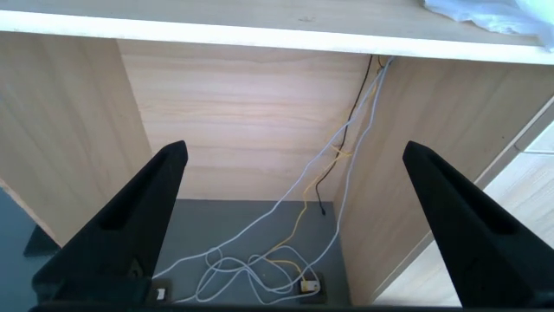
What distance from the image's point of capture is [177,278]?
95.7cm

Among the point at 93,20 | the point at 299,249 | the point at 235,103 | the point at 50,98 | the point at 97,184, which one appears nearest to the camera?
the point at 93,20

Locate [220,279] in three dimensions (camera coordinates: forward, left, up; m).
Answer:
(0.967, 0.190, -0.379)

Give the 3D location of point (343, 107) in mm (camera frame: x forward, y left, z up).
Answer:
(857, -192, 169)

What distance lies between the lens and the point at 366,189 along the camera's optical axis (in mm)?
865

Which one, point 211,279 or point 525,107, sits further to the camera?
point 211,279

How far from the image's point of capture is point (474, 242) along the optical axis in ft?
0.282

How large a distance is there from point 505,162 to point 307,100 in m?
0.515

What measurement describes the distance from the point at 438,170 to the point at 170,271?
1.015 metres

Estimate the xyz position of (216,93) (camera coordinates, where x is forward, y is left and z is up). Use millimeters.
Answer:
(808, 169, 198)

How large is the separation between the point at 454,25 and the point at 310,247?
873 millimetres

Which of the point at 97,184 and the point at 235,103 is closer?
the point at 97,184

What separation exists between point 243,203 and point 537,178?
88.9 centimetres

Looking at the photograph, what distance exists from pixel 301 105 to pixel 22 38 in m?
0.611

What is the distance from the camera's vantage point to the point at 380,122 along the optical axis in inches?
30.78

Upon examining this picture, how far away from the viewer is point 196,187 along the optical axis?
109.4cm

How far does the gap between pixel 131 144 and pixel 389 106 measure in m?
0.695

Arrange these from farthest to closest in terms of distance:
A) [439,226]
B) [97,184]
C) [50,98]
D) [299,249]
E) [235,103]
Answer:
1. [299,249]
2. [235,103]
3. [97,184]
4. [50,98]
5. [439,226]

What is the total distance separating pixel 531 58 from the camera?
297 millimetres

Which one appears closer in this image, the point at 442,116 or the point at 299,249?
the point at 442,116

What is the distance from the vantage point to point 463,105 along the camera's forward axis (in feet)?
1.635

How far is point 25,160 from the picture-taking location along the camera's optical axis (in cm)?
45.4

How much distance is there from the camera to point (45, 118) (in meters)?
0.487
